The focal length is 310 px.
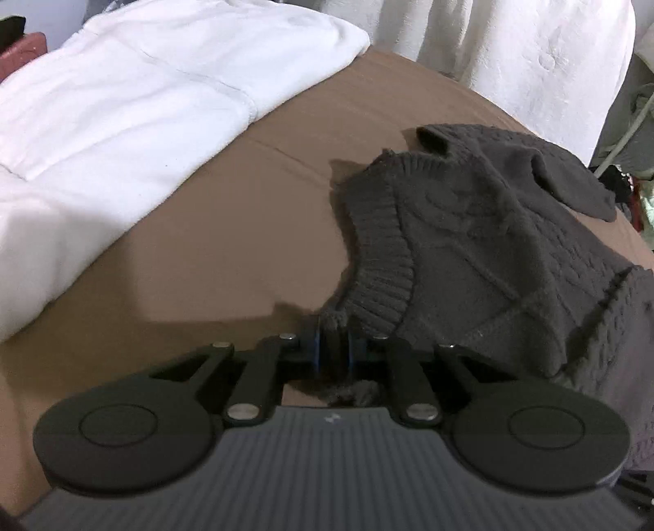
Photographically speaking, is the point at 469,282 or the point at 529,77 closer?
the point at 469,282

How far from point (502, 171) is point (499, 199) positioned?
0.086 metres

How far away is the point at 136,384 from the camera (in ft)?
0.213

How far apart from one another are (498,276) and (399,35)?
2.318 feet

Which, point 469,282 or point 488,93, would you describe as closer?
point 469,282

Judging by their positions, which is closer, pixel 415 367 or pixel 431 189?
pixel 415 367

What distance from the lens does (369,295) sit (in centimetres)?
17.2

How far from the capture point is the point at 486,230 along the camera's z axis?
8.33 inches

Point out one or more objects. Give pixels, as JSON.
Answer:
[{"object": "brown bed sheet", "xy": [225, 245]}, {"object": "dark grey cable-knit sweater", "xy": [491, 253]}, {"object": "white duvet", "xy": [123, 102]}]

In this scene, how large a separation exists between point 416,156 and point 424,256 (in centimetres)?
8.7

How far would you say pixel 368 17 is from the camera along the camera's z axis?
0.580 meters

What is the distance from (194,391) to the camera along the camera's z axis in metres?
0.067

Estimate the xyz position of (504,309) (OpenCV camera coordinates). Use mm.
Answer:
(120, 28, 181)

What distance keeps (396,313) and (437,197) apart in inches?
4.20

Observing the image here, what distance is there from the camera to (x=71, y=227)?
0.139m

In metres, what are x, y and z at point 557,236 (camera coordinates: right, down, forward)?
(0.240, -0.033, 0.250)

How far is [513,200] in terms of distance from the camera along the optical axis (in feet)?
0.714

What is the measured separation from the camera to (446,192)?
22.5 centimetres
